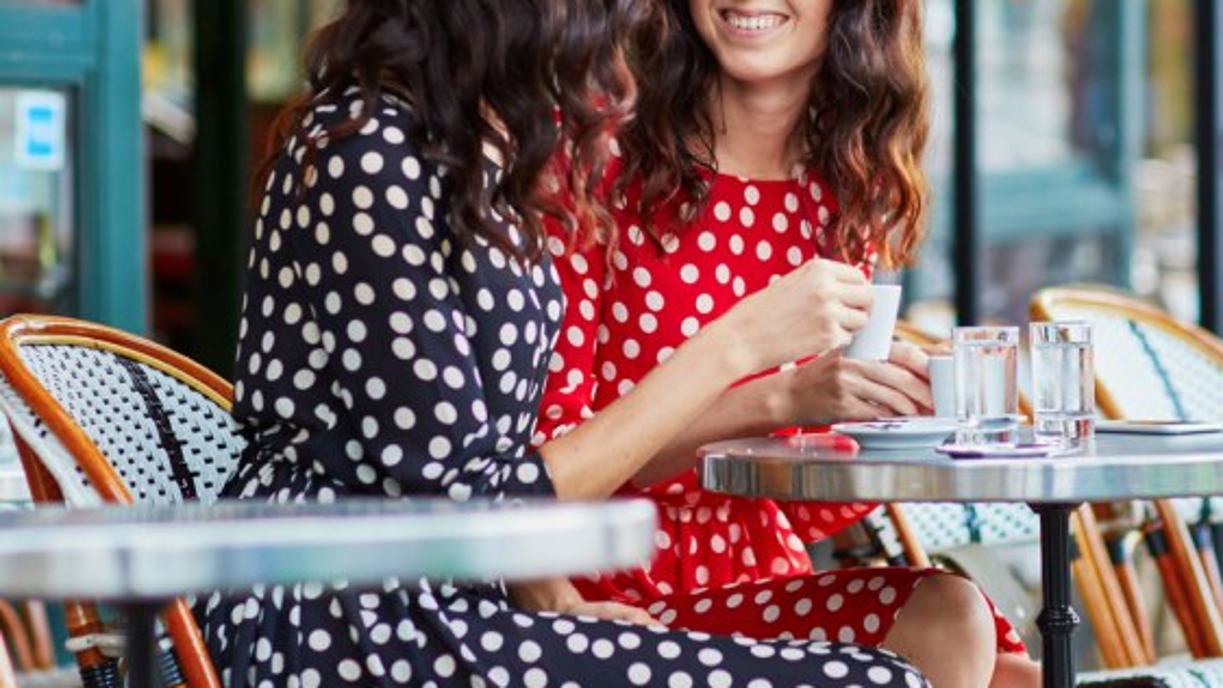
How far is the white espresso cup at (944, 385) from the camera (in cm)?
493.5
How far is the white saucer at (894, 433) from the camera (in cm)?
474.8
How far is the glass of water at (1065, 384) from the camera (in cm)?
472.6
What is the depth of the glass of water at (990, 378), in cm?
471.9
